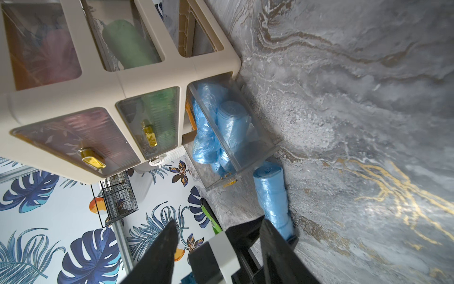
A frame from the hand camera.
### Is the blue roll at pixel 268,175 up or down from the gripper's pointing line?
Down

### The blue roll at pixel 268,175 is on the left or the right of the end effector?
Right

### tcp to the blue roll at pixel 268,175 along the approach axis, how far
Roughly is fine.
Approx. 10 cm

